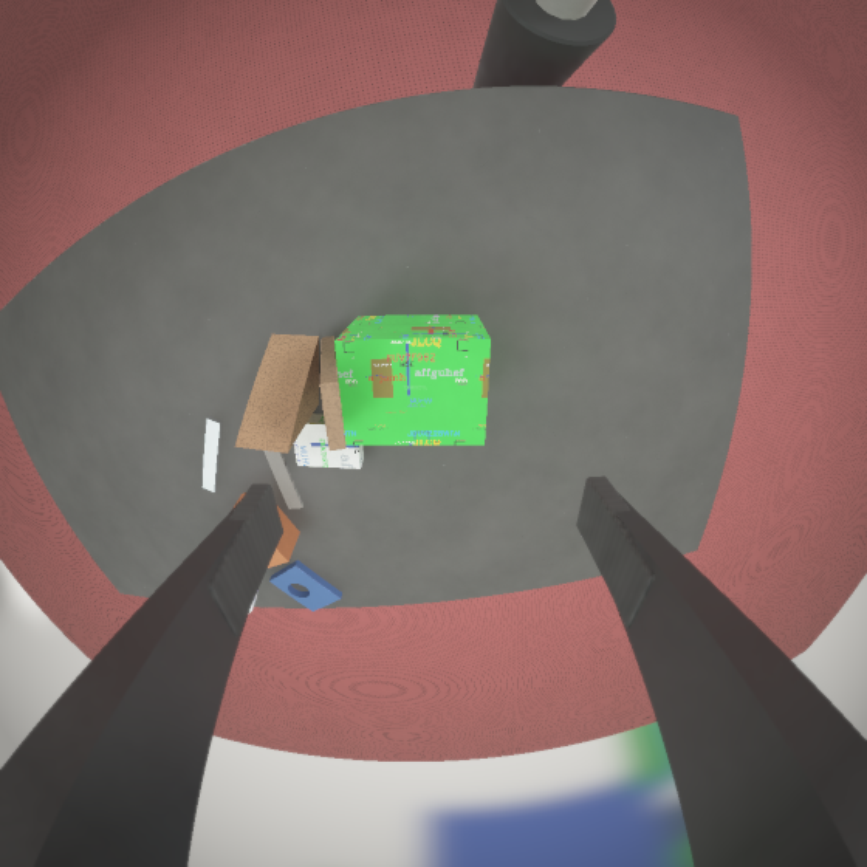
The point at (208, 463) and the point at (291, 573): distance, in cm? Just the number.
16
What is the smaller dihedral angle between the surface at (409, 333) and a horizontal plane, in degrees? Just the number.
88
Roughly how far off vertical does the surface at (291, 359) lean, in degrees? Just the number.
36
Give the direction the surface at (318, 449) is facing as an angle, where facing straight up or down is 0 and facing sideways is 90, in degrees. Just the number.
0
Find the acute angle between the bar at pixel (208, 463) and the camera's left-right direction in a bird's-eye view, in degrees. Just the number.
67
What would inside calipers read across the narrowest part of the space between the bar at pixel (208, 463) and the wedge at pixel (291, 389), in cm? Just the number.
6
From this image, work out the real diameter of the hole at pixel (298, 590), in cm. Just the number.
3
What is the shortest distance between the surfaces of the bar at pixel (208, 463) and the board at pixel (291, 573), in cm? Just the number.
12
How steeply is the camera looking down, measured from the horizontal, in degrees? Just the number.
62
